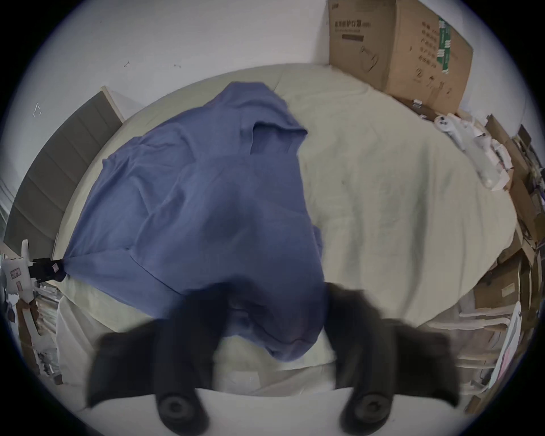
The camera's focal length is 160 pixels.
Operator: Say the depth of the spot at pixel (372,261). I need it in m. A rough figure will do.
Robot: Looks like 0.13 meters.
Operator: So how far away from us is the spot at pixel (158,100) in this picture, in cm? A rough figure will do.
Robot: It's roughly 66 centimeters from the lens.
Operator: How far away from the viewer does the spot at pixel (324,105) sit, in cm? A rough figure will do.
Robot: Close to 29 centimeters.
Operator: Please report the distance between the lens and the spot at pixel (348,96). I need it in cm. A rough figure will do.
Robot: Somewhere near 32 centimeters.
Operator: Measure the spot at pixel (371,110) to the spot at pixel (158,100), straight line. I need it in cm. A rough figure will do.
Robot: Close to 113 centimeters.
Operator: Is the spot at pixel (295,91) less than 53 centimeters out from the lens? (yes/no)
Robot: yes
